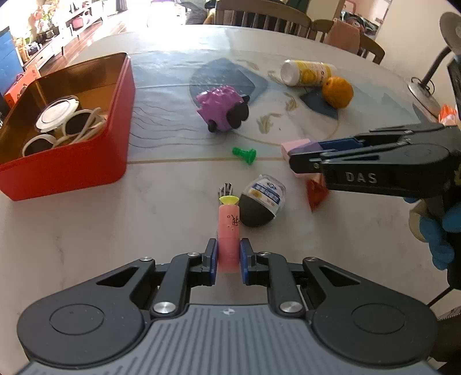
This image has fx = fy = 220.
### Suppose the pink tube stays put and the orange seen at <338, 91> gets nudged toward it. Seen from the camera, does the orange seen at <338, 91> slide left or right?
Left.

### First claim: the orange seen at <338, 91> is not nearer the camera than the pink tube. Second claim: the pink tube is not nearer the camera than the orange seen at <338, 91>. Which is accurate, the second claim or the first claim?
The first claim.

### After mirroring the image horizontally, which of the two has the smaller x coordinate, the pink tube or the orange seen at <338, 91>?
The orange.

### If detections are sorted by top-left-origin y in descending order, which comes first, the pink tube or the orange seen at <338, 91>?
The pink tube.

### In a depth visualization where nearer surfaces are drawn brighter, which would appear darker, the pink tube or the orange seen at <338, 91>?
The orange.

